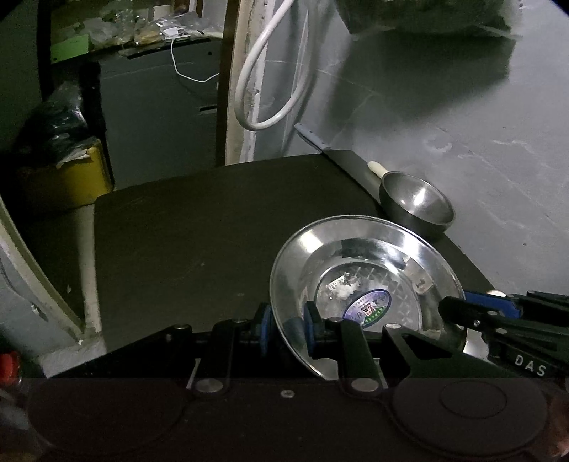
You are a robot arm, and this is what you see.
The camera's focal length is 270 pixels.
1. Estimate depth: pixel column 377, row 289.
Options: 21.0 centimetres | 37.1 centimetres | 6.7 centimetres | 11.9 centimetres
21.0 centimetres
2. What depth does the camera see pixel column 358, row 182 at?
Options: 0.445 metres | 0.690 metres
0.445 metres
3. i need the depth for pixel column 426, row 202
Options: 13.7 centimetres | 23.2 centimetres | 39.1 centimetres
39.1 centimetres
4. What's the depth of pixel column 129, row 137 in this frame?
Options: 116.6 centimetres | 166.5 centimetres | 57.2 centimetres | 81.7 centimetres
81.7 centimetres
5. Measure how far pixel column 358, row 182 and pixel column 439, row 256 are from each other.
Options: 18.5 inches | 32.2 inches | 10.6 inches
10.6 inches
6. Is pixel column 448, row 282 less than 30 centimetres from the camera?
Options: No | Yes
Yes
